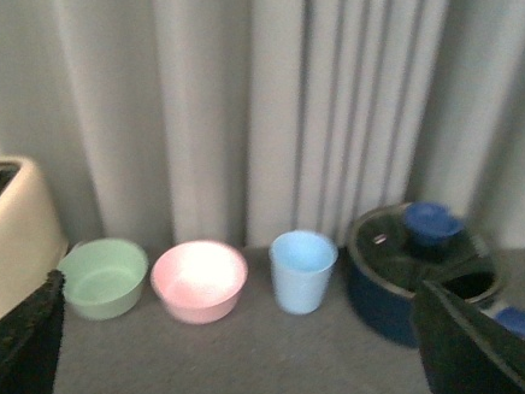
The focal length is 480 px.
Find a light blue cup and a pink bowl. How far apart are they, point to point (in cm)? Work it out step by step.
Light blue cup: at (305, 256), depth ≈ 59.8 cm
Pink bowl: at (200, 276), depth ≈ 63.4 cm
Gap across the image ≈ 13.4 cm
Depth gap = 63.4 − 59.8 = 3.6 cm
Total distance = √(gap across the image² + depth gap²) = √(13.4² + 3.6²) = 13.9 cm
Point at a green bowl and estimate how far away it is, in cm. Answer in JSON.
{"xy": [104, 271], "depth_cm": 65.3}
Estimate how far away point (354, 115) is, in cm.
56.6
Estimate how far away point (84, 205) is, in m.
0.712
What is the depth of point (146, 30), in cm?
56.5
